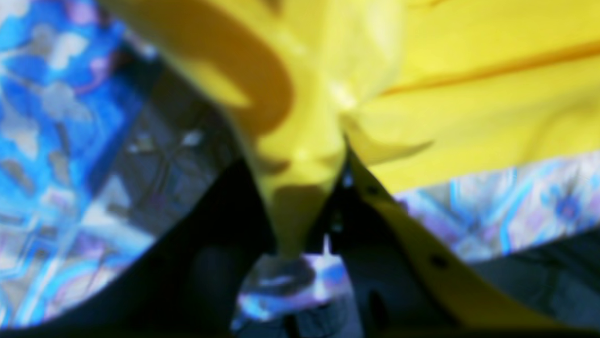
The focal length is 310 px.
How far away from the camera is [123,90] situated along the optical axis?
0.106 metres

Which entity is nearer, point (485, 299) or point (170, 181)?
point (485, 299)

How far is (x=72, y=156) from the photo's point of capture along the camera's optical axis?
113mm

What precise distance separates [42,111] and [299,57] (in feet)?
0.289

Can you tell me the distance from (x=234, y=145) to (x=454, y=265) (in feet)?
0.288

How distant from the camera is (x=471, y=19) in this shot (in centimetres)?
10.9

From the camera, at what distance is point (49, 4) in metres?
0.091

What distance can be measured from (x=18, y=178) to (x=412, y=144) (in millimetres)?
151

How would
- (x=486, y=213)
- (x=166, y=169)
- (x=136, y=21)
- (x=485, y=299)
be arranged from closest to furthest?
(x=485, y=299), (x=136, y=21), (x=166, y=169), (x=486, y=213)

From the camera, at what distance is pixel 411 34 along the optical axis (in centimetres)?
10.7

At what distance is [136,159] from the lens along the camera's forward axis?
11.8cm

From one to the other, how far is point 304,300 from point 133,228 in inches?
3.79

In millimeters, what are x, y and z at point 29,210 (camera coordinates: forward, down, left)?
(120, 16, 104)

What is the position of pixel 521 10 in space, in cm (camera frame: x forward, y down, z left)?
(11.1, -5.9, -8.2)

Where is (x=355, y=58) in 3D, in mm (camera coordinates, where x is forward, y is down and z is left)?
(104, -38, -19)

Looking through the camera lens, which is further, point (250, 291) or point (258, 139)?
point (250, 291)

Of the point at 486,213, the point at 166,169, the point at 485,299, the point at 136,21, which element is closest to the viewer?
the point at 485,299

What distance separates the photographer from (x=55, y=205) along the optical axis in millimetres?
121

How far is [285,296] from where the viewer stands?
0.553 ft

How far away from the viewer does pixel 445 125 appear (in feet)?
0.412

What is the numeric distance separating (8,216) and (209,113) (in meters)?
0.089

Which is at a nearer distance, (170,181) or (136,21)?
(136,21)

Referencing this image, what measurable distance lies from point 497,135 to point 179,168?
13.5cm
